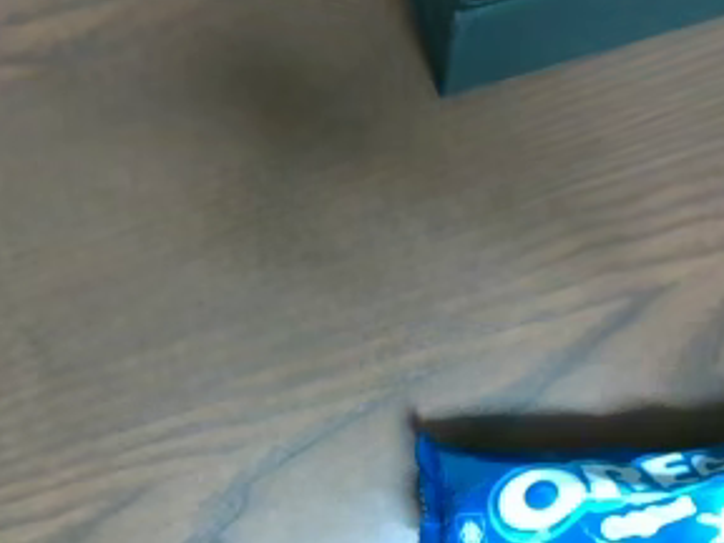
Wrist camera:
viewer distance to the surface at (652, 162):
13.0 in.
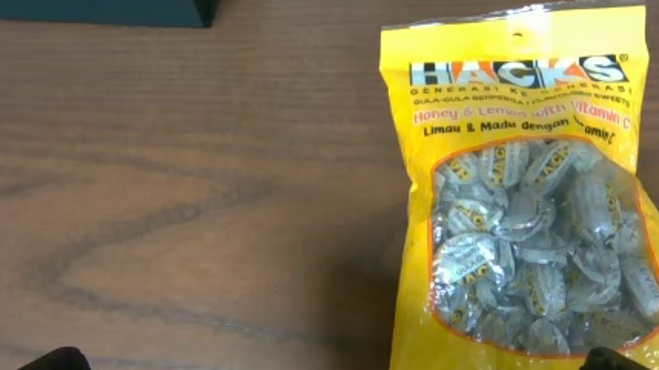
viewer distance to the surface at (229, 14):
10.7 in.
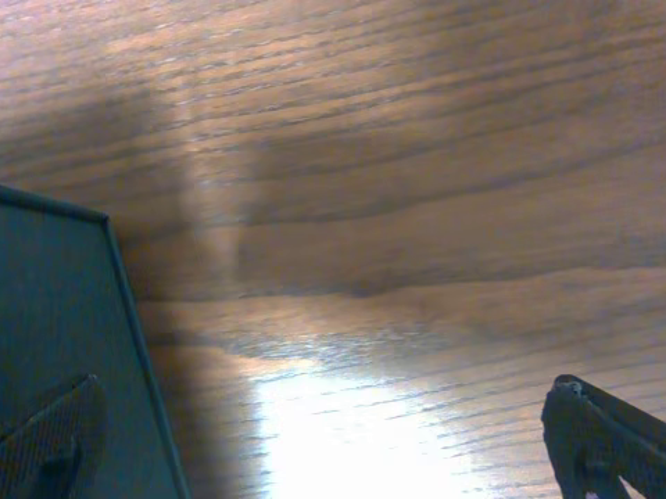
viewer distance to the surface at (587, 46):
5.8 in.
